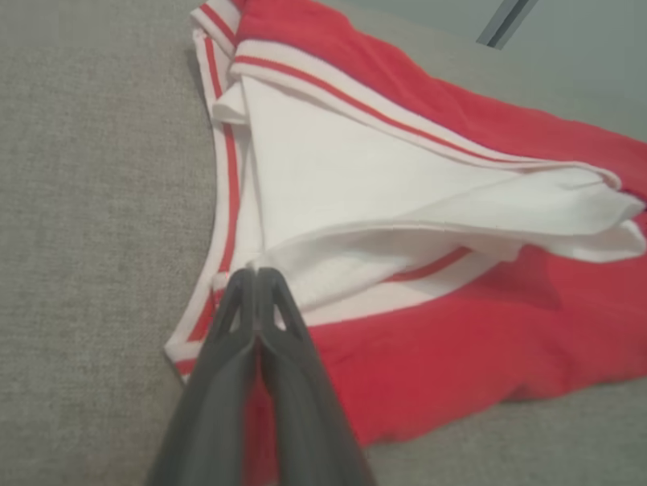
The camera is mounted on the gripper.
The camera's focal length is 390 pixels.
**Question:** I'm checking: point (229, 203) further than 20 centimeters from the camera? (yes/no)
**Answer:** No.

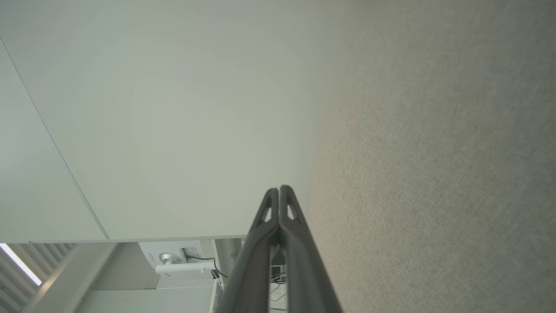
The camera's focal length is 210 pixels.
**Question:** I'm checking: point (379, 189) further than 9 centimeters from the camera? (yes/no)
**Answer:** Yes.

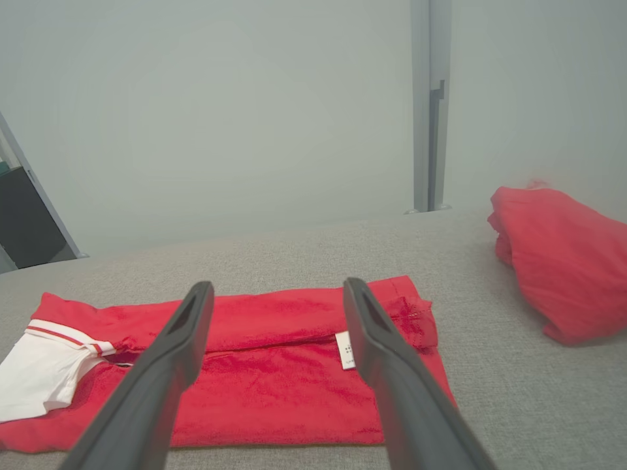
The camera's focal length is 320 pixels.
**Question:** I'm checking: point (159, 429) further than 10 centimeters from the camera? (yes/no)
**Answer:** No.

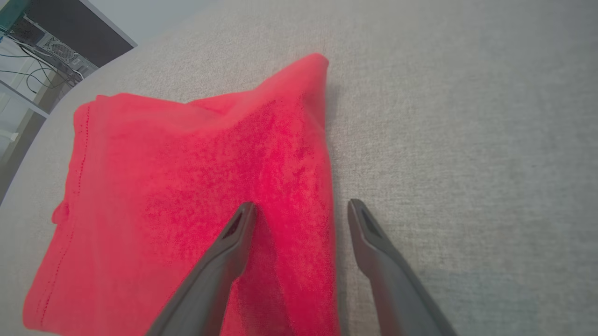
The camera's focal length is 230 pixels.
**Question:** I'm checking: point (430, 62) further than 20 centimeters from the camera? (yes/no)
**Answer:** No.

